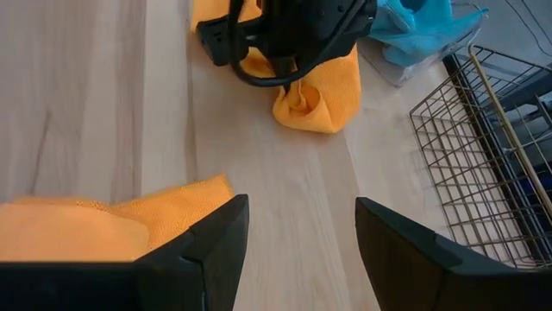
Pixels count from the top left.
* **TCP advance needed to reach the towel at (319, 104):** 20.5 cm.
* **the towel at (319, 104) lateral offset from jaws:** Right: 3.3 cm.
